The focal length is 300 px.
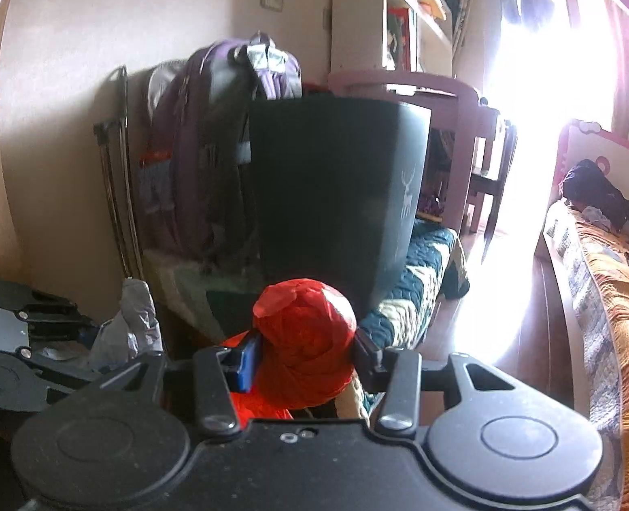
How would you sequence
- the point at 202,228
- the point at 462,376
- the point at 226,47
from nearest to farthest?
the point at 462,376 → the point at 226,47 → the point at 202,228

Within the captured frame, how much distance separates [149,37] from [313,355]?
0.681 metres

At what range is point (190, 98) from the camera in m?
0.398

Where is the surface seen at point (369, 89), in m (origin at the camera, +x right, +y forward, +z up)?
(0.178, 0.862, 0.538)

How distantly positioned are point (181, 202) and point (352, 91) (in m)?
0.697

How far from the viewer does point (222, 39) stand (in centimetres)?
57.7

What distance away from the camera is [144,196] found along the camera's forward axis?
49.3 cm

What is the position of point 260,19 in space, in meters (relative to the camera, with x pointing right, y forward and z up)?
(-0.143, 0.635, 0.653)

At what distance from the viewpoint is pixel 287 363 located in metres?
0.119

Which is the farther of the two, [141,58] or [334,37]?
[334,37]

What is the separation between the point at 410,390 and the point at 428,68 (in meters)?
1.880

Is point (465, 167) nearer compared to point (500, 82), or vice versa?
point (465, 167)

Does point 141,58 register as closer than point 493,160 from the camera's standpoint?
Yes

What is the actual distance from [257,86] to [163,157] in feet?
0.671

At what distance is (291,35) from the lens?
0.743m

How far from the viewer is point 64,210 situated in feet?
1.416

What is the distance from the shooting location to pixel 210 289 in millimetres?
499

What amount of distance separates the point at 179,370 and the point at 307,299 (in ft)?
0.192

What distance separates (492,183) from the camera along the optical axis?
4.636 ft

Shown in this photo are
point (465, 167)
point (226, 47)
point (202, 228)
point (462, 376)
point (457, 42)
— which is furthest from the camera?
point (457, 42)

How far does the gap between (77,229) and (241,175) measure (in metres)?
0.360

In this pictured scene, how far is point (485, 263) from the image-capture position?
59.89 inches

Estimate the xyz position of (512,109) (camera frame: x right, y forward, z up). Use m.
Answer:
(1.349, 1.560, 1.004)
